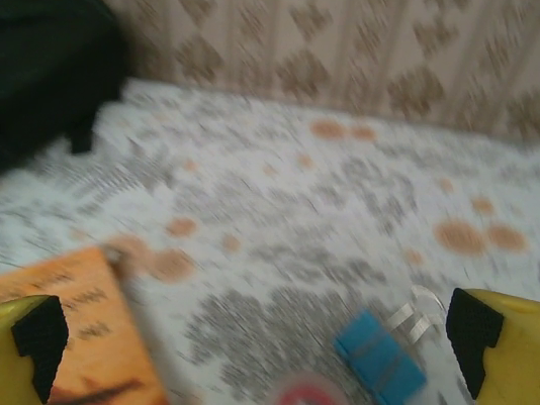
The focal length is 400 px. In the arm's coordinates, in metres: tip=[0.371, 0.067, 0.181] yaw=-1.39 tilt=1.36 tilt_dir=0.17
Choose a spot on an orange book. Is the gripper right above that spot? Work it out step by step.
Orange book: pixel (76, 324)
Spot straight below the gripper: below the picture
Offset right in the picture ~ -0.102 m
Offset up in the picture ~ 0.080 m
Picture right, in the arm's axes = (cos(yaw), sin(yaw)) = (cos(-1.39), sin(-1.39)) = (0.180, -0.984)
Picture up, in the arm's axes = (-sin(yaw), cos(yaw)) = (0.984, 0.180)
Move = offset right * picture right + offset up * picture up = -0.102 * (0.180, -0.984) + 0.080 * (0.984, 0.180) = (0.060, 0.115) m
Target = tip + move = (0.371, 0.067) + (0.060, 0.115) = (0.431, 0.182) m
Length of the move = sqrt(0.060**2 + 0.115**2) = 0.130 m
Lined up (within 0.02 m)? 0.130 >= 0.02, so no
